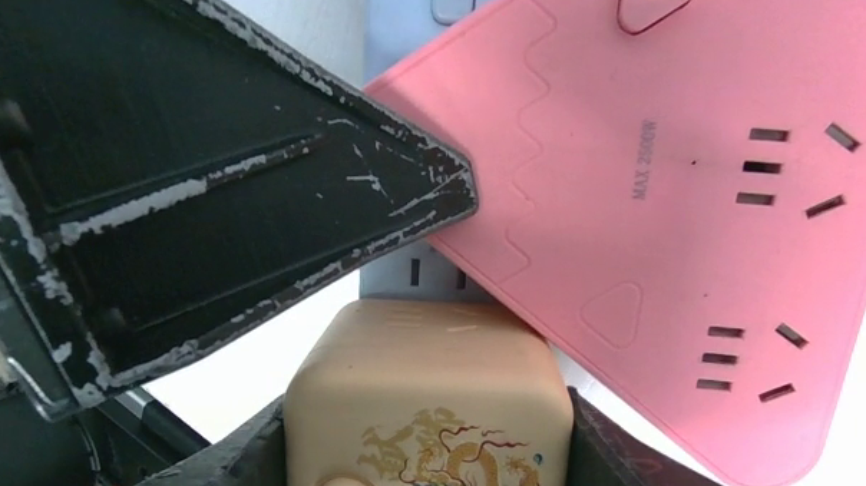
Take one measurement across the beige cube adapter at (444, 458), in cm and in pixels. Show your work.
True size ~ 5.3 cm
Edge pixels: (285, 446), (567, 469)
Size in pixels = sqrt((567 - 285)**2 + (469 - 446)**2) = 283 px
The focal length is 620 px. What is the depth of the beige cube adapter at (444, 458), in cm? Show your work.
Depth = focal length * true size / size in pixels = 620 * 5.3 / 283 = 11.6 cm
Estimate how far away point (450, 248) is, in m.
0.138
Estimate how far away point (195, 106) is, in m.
0.097
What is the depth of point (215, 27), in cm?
9.4
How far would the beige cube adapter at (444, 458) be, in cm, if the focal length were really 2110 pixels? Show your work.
Depth = focal length * true size / size in pixels = 2110 * 5.3 / 283 = 39.5 cm
